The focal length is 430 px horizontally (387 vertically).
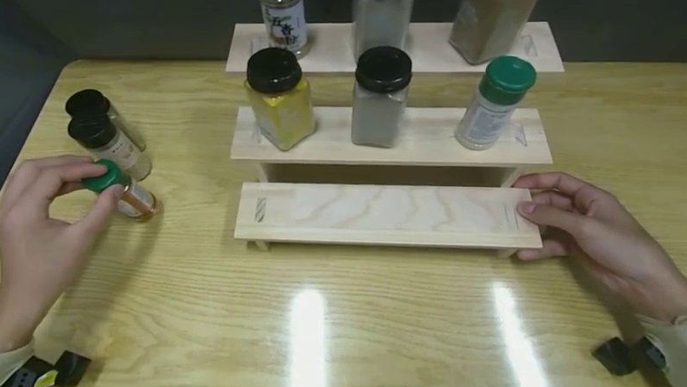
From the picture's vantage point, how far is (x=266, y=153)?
39.5 centimetres

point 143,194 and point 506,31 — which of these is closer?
point 506,31

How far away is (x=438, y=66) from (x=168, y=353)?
396 millimetres

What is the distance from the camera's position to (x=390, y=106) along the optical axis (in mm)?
330

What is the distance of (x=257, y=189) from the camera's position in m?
0.442

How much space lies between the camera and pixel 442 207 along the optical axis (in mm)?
433

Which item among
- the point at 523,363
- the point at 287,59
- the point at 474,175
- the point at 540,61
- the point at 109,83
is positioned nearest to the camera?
the point at 287,59

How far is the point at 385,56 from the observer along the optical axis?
1.013 feet

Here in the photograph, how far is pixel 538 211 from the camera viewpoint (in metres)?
0.417

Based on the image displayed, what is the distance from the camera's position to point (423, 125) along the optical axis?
1.332 ft

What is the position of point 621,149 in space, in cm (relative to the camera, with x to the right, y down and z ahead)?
(32.9, -6.0, 52.4)

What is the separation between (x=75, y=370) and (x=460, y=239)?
0.373m

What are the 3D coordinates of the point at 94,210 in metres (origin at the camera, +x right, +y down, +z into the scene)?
(-0.219, 0.017, 0.367)

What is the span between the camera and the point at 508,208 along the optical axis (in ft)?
1.413

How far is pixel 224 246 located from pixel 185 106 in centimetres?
22.9

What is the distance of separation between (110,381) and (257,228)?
0.212m

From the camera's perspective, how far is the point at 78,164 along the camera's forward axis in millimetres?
361

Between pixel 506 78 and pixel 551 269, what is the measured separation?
24.6 centimetres

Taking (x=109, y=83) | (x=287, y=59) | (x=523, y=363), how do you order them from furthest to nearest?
1. (x=109, y=83)
2. (x=523, y=363)
3. (x=287, y=59)

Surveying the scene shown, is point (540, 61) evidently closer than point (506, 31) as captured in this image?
No

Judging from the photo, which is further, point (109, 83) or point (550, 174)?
point (109, 83)

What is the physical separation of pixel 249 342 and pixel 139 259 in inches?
6.29

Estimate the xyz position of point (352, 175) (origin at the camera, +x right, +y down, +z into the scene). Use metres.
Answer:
(0.010, -0.025, 0.511)
